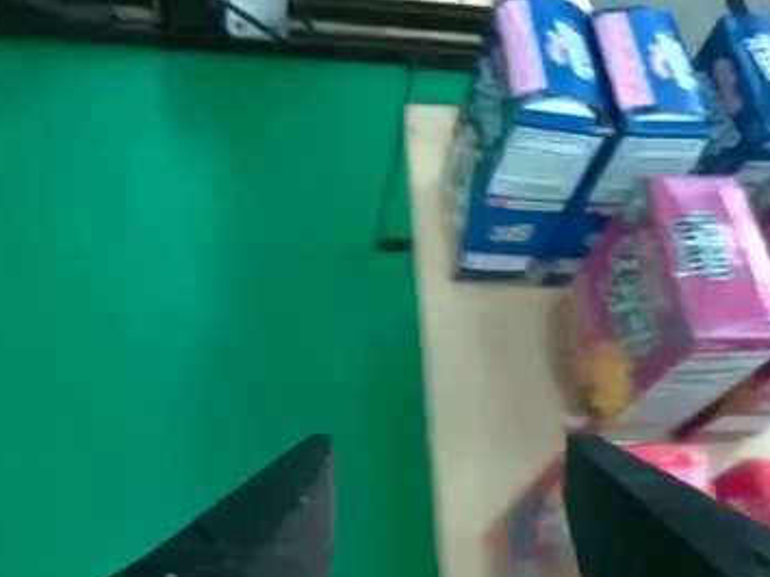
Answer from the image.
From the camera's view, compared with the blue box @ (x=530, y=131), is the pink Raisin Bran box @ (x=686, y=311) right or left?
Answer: Right
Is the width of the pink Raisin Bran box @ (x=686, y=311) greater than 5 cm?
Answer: Yes
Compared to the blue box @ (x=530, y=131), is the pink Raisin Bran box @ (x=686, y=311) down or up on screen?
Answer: Down
